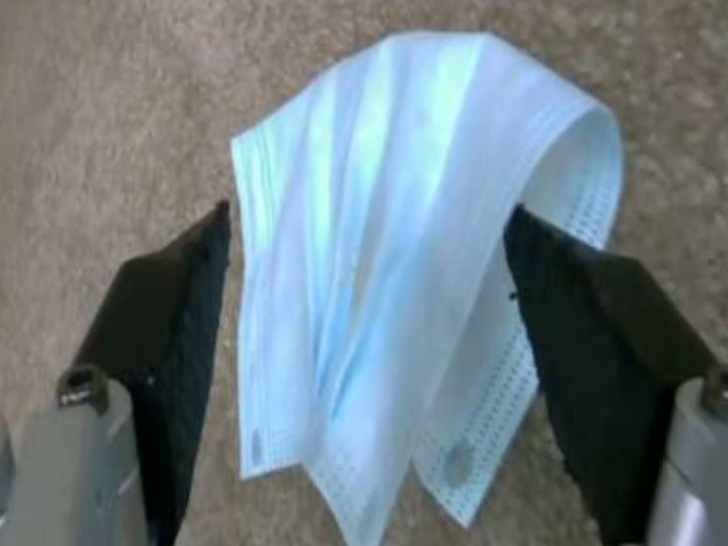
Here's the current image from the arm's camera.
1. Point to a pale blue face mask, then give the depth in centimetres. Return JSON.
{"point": [400, 271], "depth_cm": 15.8}
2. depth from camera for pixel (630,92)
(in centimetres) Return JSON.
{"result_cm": 14.1}
